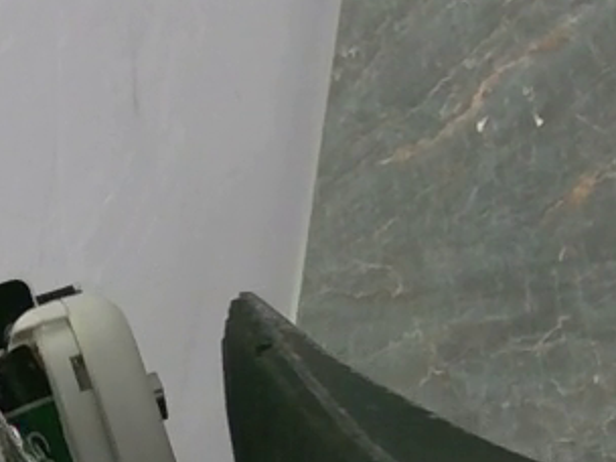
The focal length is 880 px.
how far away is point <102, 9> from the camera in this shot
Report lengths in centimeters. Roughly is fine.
Depth: 74 centimeters.
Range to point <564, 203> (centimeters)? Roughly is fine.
54 centimeters or so.
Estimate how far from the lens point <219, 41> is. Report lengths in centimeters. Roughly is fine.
Its depth is about 80 centimeters.
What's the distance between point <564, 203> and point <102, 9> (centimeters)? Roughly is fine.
Around 42 centimeters.
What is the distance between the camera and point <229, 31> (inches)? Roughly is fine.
The camera is 32 inches from point <229, 31>.
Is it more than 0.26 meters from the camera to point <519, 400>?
yes
